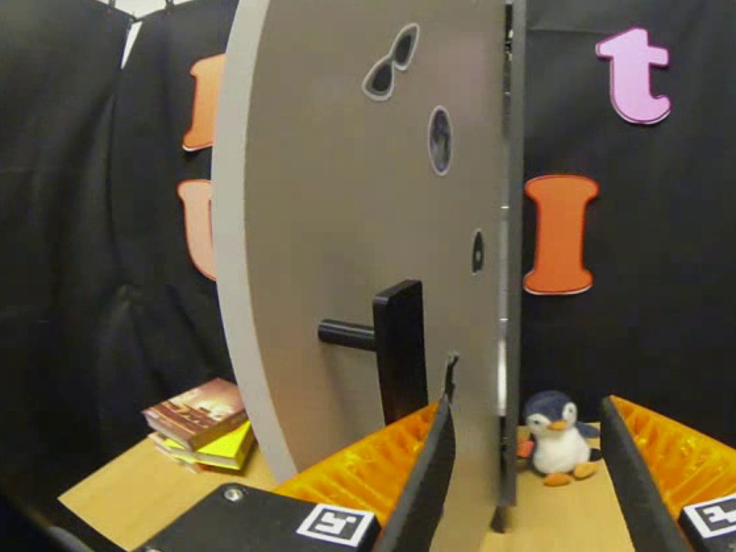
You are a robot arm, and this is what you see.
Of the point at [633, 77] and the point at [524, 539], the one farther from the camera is the point at [633, 77].
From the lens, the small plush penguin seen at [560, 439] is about 0.65 m away.
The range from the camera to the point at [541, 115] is 0.71 m.
